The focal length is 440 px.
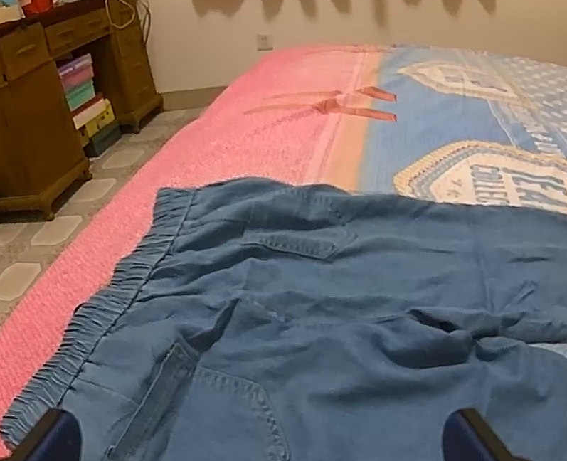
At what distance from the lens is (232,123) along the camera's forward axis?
73.3 cm

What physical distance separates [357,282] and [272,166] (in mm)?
235

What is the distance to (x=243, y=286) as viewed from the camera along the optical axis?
38.4 centimetres

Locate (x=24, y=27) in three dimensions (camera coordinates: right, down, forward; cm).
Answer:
(-94.6, -80.3, 130.0)

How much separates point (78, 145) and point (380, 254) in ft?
5.35

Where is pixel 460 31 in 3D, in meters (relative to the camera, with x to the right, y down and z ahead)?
(0.918, -1.056, 1.967)

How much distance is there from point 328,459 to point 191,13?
2.39 meters

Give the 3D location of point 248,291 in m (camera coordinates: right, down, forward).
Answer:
(-0.030, 0.052, 0.368)

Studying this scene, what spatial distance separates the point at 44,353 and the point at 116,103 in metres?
2.04

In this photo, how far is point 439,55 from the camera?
1195mm

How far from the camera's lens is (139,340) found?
1.034ft

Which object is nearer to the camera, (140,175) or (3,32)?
(140,175)

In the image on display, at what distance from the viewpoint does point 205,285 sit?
0.39 metres

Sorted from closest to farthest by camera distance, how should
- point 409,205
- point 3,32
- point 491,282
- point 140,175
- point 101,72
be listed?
point 491,282, point 409,205, point 140,175, point 3,32, point 101,72

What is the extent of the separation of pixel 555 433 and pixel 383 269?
9.14 inches

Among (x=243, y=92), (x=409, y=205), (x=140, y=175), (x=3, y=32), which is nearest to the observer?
(x=409, y=205)

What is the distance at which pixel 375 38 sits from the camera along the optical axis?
2097 millimetres

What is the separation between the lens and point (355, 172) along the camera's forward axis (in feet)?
1.92

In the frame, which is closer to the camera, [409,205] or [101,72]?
[409,205]

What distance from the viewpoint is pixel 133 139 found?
2.15 meters

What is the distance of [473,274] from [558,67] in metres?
1.29

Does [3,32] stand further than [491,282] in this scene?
Yes

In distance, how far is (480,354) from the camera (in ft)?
1.07
